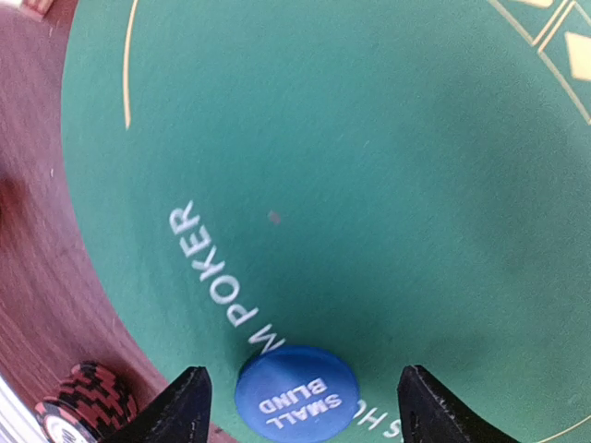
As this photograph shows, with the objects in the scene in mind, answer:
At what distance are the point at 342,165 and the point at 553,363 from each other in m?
0.141

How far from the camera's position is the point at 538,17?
0.301 ft

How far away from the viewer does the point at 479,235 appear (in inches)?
4.03

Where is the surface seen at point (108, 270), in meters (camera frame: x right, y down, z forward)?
(-0.076, 0.020, 0.107)

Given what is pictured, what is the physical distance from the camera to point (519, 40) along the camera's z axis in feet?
0.308

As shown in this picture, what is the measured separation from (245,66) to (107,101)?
0.057 m

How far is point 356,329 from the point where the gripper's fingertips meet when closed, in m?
0.028

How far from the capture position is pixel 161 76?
100 mm

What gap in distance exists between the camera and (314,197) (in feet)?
0.337

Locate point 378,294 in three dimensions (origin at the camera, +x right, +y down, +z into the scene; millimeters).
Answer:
(27, 26, 105)

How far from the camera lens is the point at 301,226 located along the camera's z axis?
0.340 ft

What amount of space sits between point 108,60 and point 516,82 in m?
0.165

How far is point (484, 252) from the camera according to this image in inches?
4.05

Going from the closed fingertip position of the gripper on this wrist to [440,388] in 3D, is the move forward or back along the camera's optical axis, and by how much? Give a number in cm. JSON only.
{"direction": "back", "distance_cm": 1.9}

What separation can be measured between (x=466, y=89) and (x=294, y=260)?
8.9cm

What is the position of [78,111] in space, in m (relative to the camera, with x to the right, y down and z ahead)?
(-0.092, -0.045, 0.102)

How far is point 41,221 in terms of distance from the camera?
109 mm

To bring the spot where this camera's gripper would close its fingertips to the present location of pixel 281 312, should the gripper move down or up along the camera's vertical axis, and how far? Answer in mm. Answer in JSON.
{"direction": "up", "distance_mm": 22}

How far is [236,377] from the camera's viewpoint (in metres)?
0.110

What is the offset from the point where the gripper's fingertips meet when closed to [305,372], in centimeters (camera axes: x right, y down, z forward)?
(0.0, 0.2, 1.4)

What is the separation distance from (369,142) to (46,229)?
14.1 cm

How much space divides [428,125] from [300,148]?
0.045 metres
